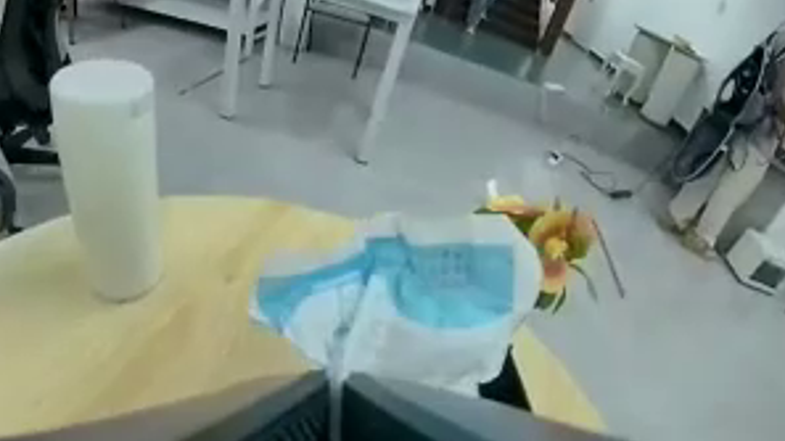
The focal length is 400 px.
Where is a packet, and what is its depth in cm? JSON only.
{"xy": [400, 294], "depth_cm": 11.8}
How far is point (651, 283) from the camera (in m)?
1.656
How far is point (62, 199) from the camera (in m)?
1.286
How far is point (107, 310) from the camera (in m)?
0.275
